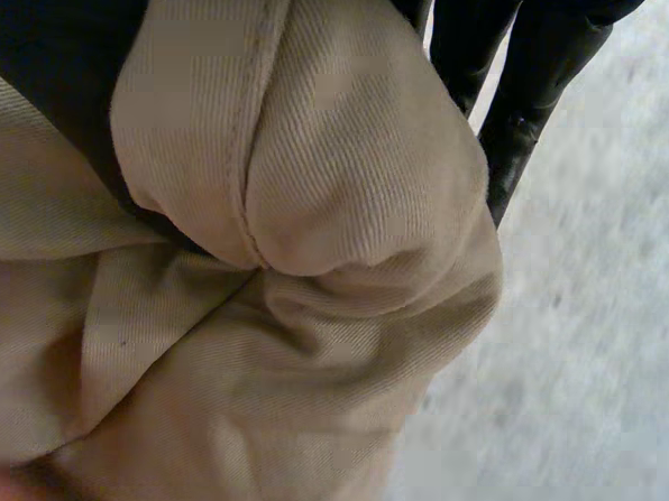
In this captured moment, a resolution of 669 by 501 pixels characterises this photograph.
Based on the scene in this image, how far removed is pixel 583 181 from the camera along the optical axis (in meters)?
0.504

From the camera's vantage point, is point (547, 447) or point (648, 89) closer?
point (547, 447)

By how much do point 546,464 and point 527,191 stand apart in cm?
28.8

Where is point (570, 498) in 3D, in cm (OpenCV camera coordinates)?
(22.3, 23.5, 41.7)

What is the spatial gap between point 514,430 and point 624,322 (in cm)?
16.2

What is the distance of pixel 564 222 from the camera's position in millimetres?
493

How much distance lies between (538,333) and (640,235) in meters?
0.158

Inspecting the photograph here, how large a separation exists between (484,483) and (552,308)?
0.190 meters

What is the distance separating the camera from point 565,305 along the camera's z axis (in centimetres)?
46.8

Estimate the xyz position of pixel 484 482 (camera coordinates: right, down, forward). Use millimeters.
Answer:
(146, 226, 429)

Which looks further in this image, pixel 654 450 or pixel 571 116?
pixel 571 116

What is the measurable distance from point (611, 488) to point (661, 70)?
473mm

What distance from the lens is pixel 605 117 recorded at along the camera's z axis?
0.522 m

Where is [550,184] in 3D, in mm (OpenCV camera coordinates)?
(248, -76, 508)

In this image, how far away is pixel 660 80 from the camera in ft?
1.720

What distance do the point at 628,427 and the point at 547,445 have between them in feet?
0.262

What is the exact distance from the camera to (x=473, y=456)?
43.7 cm

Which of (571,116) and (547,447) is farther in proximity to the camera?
(571,116)

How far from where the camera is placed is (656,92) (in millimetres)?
520

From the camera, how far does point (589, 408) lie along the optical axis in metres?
0.438

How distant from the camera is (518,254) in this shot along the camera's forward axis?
0.488 m
